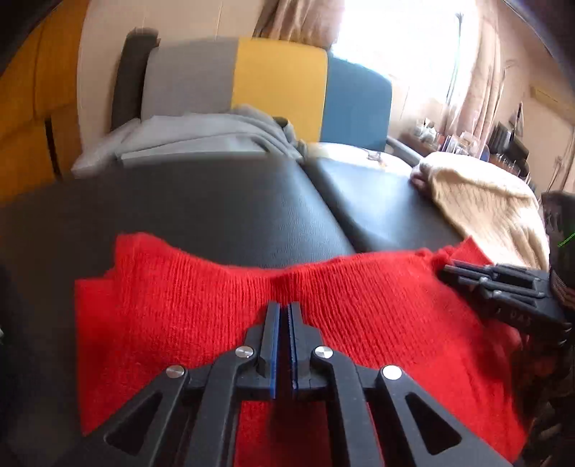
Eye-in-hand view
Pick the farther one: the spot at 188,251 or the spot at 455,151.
The spot at 455,151
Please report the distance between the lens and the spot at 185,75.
597 mm
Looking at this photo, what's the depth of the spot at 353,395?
56 mm
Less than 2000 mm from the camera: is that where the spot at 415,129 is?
Yes
